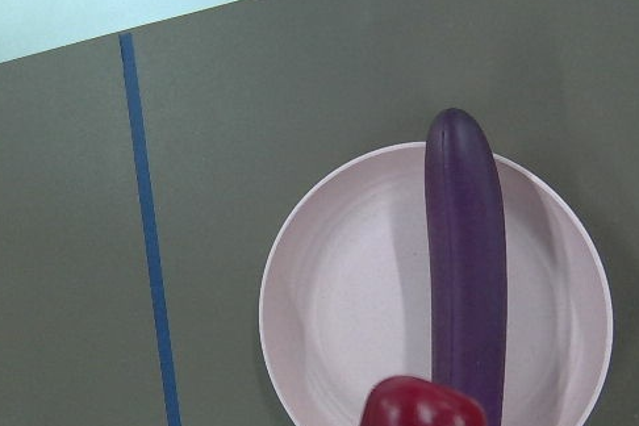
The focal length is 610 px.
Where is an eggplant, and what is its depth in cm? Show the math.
Location: (464, 204)
Edge pixels: (432, 322), (507, 319)
Size in the image = √((507 - 432)² + (322 - 319)²) = 75 px
Real size ≈ 3.8 cm
Depth = focal length × real size / size in the image = 610 × 3.8 / 75 = 30.9 cm
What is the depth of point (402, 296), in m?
0.367
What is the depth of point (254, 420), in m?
0.404
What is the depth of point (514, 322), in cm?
35.1
